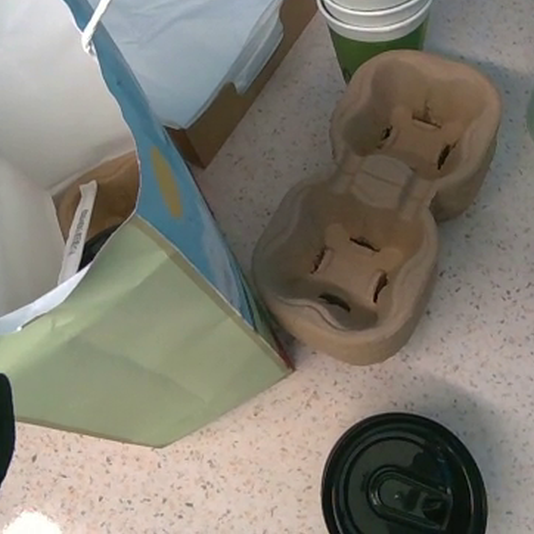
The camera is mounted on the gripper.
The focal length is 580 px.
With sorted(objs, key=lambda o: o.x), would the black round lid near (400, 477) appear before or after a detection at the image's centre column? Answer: After.
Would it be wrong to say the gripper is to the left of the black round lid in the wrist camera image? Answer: No.
